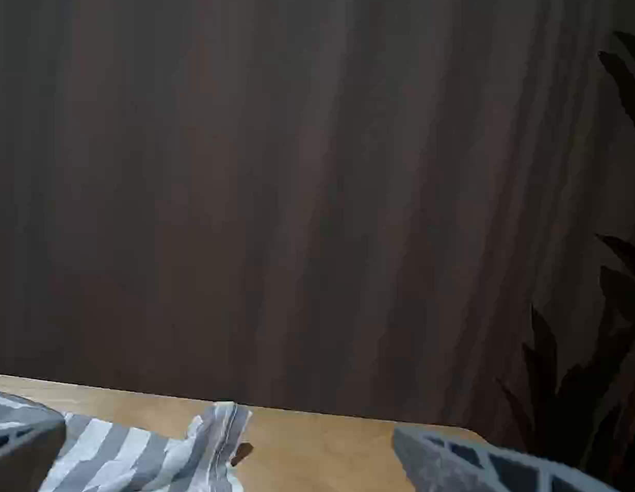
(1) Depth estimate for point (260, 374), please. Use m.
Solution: approx. 1.075 m
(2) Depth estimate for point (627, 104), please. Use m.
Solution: approx. 0.991 m
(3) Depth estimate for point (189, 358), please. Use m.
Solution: approx. 1.039 m
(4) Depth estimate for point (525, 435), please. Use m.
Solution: approx. 1.057 m
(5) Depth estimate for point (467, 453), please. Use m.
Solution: approx. 0.095 m
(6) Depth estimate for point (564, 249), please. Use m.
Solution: approx. 1.181 m
